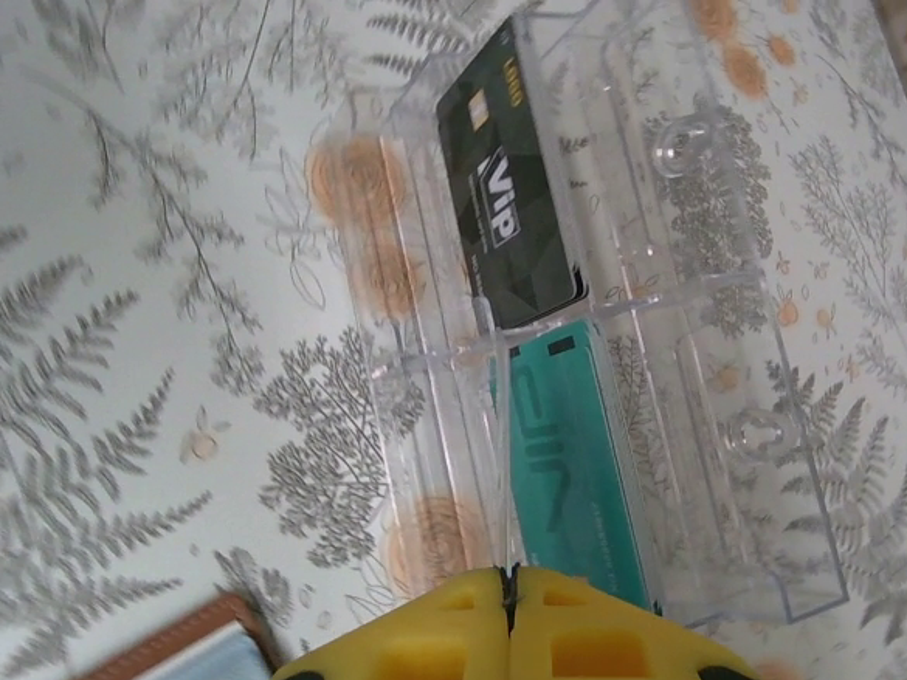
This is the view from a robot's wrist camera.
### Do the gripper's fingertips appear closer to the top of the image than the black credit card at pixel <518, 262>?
no

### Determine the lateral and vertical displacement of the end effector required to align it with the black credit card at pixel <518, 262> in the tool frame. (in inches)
0.2 right; 0.8 up

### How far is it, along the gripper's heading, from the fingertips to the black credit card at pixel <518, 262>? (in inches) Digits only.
4.8

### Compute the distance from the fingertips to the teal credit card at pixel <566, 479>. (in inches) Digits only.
3.9

